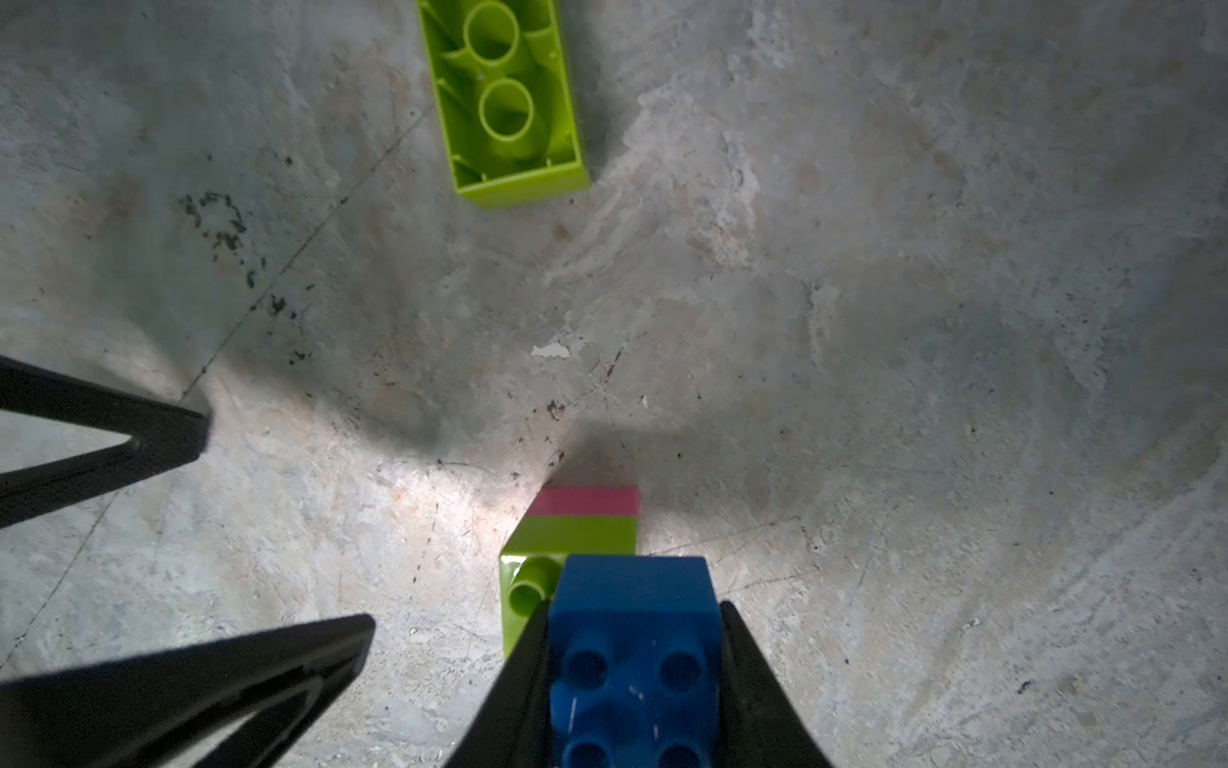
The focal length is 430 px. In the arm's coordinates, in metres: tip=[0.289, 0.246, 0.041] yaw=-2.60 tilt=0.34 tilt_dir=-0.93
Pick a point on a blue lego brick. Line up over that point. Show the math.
Blue lego brick: pixel (634, 638)
Spot straight below the gripper: (628, 626)
Gap right in the picture ≈ 0.002 m
Gap up in the picture ≈ 0.011 m (as if seen from straight overhead; perspective puts the point's pixel below the landing spot)
Picture right, in the arm's axes = (cos(yaw), sin(yaw)) = (cos(-2.60), sin(-2.60)) = (-0.857, -0.516)
Picture up, in the arm's axes = (-sin(yaw), cos(yaw)) = (0.516, -0.857)
Move = gap right × picture right + gap up × picture up = 0.002 × (-0.857, -0.516) + 0.011 × (0.516, -0.857) = (0.004, -0.010) m
Target = tip + move = (0.289, 0.246) + (0.004, -0.010) = (0.293, 0.236) m
Length of the move = √(0.004² + (-0.010)²) = 0.011 m
Lined up to begin with (within 0.02 m)? 0.011 < 0.02, so yes
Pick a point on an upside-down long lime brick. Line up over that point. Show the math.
Upside-down long lime brick: pixel (510, 107)
Spot straight below the gripper: (628, 626)
Gap right in the picture ≈ -0.030 m
Gap up in the picture ≈ 0.110 m
Picture right, in the arm's axes = (cos(yaw), sin(yaw)) = (cos(-2.60), sin(-2.60)) = (-0.857, -0.516)
Picture up, in the arm's axes = (-sin(yaw), cos(yaw)) = (0.516, -0.857)
Move = gap right × picture right + gap up × picture up = -0.030 × (-0.857, -0.516) + 0.110 × (0.516, -0.857) = (0.082, -0.079) m
Target = tip + move = (0.289, 0.246) + (0.082, -0.079) = (0.371, 0.167) m
Length of the move = √(0.082² + (-0.079)²) = 0.114 m
Lined up to begin with (within 0.02 m)? 0.114 ≥ 0.02, so no
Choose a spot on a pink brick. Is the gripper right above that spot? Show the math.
Pink brick: pixel (590, 500)
Spot straight below the gripper: (628, 626)
Gap right in the picture ≈ -0.013 m
Gap up in the picture ≈ 0.014 m
Picture right, in the arm's axes = (cos(yaw), sin(yaw)) = (cos(-2.60), sin(-2.60)) = (-0.857, -0.516)
Picture up, in the arm's axes = (-sin(yaw), cos(yaw)) = (0.516, -0.857)
Move = gap right × picture right + gap up × picture up = -0.013 × (-0.857, -0.516) + 0.014 × (0.516, -0.857) = (0.018, -0.005) m
Target = tip + move = (0.289, 0.246) + (0.018, -0.005) = (0.307, 0.241) m
Length of the move = √(0.018² + (-0.005)²) = 0.019 m
Lined up (within 0.02 m)? 0.019 < 0.02, so yes
